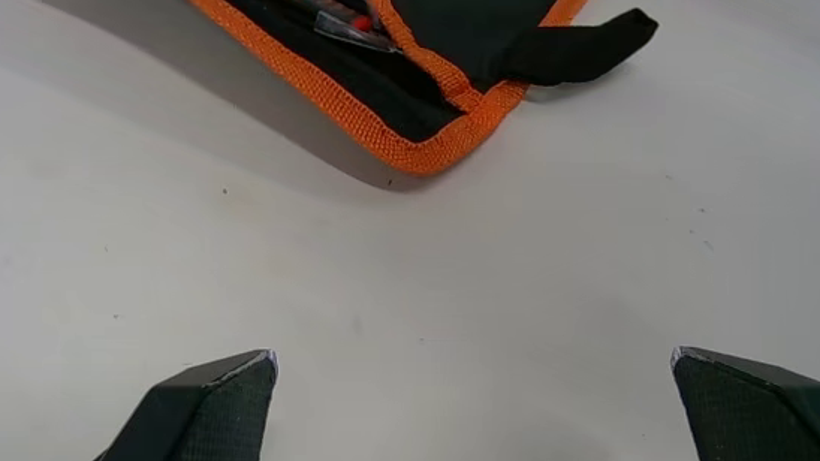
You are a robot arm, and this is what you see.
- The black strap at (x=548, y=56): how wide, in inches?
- Best guess: 0.6 in.
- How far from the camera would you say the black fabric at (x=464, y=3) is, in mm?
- Close to 195 mm.
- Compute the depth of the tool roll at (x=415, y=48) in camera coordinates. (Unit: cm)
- The depth is 17.6 cm.
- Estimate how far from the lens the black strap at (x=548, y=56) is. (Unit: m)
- Roughly 0.181 m from the viewpoint.
